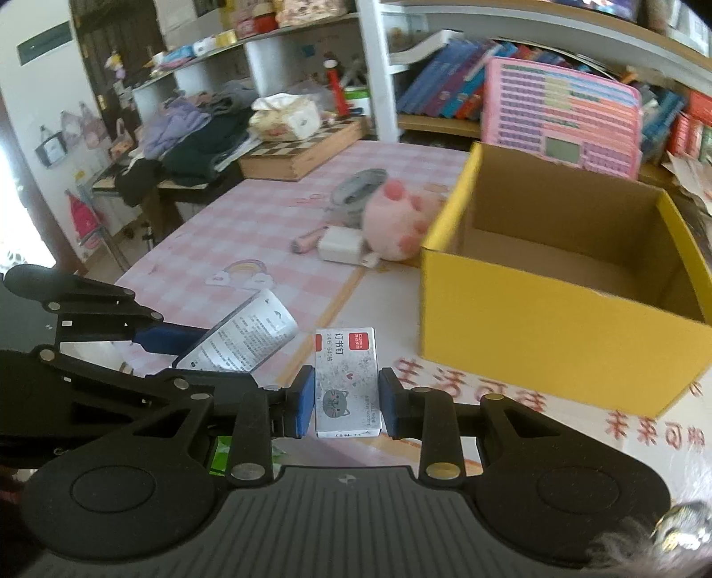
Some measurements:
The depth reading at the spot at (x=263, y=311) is 17 cm.
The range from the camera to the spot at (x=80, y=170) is 181 cm.
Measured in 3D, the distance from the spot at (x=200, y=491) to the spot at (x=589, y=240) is 43 cm.
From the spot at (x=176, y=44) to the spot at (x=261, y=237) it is 135 cm.
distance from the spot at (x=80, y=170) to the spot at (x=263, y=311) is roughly 274 cm
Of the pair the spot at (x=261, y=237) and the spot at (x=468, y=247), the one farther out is the spot at (x=261, y=237).
